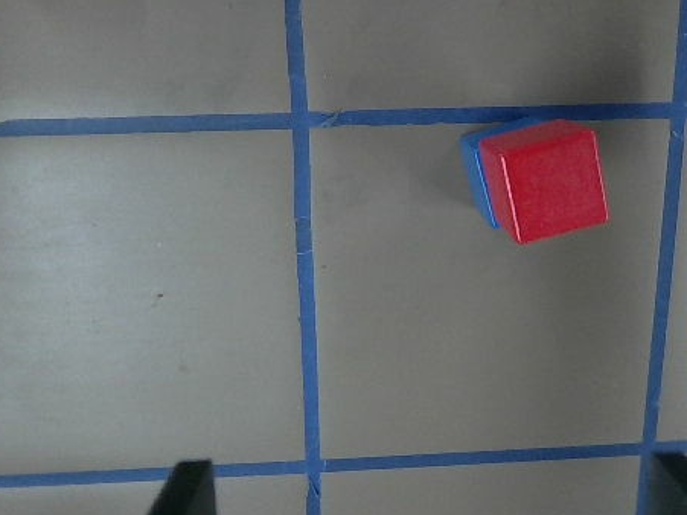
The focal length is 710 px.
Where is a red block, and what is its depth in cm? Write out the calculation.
Pixel: (544, 177)
Edge pixels: (489, 194), (600, 167)
Span in the image = sqrt((600 - 489)^2 + (194 - 167)^2) = 114 px
Physical span: about 5.9 cm
Distance = focal length * physical span / span in the image = 710 * 5.9 / 114 = 36.7 cm
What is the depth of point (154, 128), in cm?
43.0
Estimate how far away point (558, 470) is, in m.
0.505
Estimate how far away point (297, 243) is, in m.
0.453
